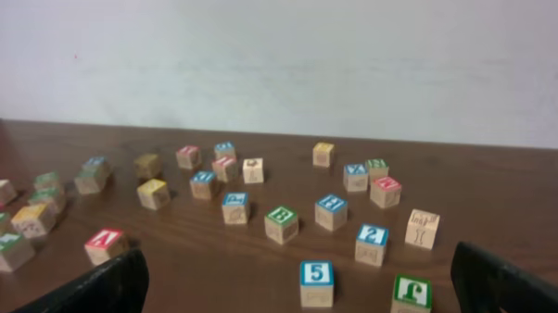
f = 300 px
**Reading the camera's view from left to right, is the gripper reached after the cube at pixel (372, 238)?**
no

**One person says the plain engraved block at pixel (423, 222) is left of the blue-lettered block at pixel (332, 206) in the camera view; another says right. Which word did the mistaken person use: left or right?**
left

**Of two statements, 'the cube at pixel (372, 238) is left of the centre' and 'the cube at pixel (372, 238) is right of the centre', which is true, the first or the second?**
the second

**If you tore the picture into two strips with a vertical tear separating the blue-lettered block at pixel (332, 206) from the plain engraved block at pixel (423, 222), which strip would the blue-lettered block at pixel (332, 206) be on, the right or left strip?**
left

